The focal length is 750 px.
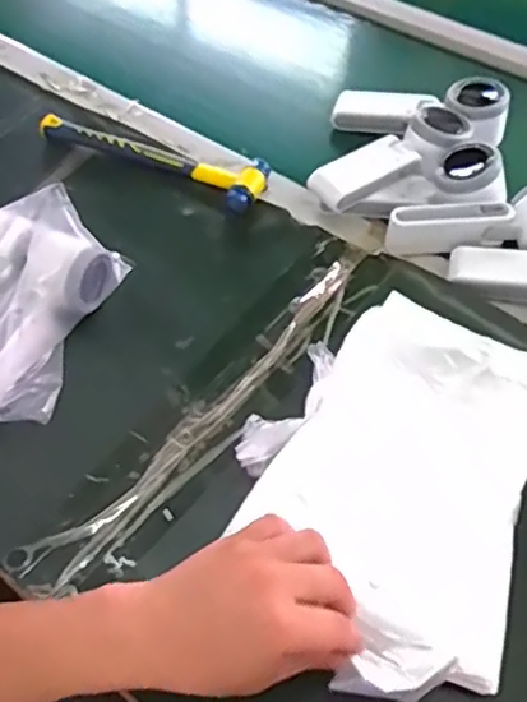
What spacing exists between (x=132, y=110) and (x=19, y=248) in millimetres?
277

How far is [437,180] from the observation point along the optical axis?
68.6cm

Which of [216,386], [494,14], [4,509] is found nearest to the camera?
[4,509]

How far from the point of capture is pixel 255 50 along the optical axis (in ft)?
6.788

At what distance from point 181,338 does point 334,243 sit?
17.5 cm

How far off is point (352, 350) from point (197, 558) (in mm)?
203

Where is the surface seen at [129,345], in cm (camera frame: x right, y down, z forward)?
(-11.4, -0.5, 62.5)

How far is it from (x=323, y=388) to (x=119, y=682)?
240 millimetres

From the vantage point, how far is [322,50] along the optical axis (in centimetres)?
206.0

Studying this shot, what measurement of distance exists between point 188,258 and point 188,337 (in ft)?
0.299

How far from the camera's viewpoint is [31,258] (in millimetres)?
596

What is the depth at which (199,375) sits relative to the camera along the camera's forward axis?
1.980 ft

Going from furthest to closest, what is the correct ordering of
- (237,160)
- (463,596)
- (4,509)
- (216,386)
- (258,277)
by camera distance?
(237,160) → (258,277) → (216,386) → (4,509) → (463,596)

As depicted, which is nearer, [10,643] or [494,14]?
[10,643]

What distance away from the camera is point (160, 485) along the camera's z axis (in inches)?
21.17

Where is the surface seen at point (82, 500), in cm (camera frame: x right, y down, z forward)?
(-13.1, 10.9, 52.8)

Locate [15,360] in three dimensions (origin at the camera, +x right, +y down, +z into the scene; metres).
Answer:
(-0.193, 0.008, 0.567)

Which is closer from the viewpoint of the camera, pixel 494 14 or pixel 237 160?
pixel 237 160

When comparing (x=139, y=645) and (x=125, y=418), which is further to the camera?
(x=125, y=418)

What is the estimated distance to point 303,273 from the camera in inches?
26.28

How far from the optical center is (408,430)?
0.517 metres

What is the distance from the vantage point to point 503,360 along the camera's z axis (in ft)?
1.780

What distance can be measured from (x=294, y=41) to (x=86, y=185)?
4.923 feet
